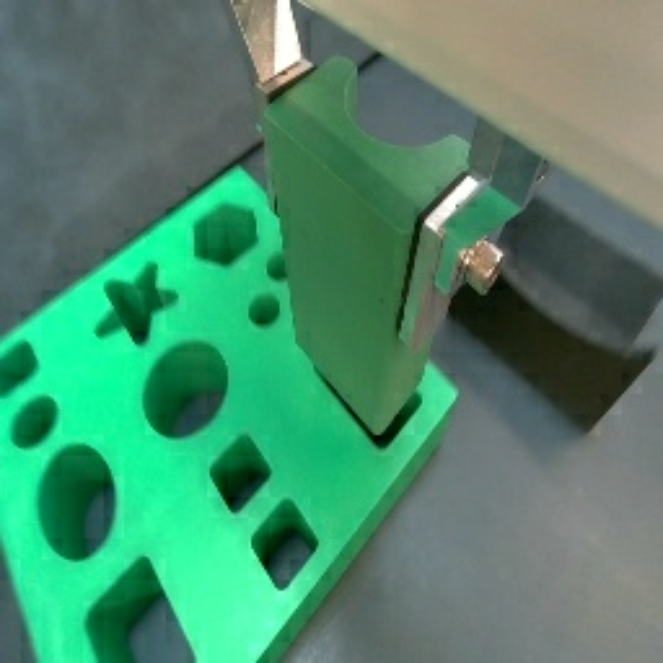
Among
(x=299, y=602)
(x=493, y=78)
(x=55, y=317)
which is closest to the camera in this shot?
(x=493, y=78)

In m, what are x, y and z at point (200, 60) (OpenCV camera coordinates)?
(-0.121, -0.201, 0.395)

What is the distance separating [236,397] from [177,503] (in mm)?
56

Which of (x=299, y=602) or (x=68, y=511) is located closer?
(x=299, y=602)

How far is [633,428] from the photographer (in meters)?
0.28

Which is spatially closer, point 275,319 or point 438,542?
point 438,542

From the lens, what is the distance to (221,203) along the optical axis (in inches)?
12.88

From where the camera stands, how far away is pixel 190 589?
7.87 inches

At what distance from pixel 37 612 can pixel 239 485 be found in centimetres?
11.2

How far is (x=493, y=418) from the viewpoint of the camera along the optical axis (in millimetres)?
291

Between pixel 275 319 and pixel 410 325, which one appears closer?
pixel 410 325

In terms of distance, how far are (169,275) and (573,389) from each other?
289 millimetres

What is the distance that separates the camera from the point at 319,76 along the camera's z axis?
0.13 meters

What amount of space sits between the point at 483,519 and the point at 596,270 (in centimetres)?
18.4

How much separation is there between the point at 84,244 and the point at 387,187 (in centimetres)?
33.2

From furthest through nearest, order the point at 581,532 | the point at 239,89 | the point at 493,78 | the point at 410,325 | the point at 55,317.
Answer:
1. the point at 239,89
2. the point at 55,317
3. the point at 581,532
4. the point at 410,325
5. the point at 493,78

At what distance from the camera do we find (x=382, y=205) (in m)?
0.11

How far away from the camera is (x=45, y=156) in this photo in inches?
13.03

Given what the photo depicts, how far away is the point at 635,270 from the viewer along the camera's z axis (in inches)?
12.15

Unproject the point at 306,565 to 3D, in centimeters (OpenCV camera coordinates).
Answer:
(-0.8, 8.7, 20.4)

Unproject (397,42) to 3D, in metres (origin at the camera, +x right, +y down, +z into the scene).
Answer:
(0.015, -0.043, 0.079)

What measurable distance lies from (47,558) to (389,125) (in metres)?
0.42

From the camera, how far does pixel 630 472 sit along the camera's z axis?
0.886 ft
